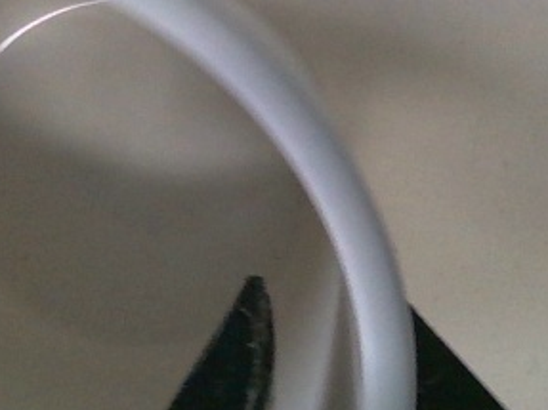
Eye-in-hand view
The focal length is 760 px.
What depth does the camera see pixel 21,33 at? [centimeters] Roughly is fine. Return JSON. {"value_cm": 15}
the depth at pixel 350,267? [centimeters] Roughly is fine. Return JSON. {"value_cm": 7}
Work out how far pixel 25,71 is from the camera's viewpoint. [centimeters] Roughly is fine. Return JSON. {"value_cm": 15}
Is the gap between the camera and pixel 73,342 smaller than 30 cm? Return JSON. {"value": true}
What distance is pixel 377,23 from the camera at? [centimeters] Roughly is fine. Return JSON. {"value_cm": 15}
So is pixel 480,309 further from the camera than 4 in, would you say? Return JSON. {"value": true}
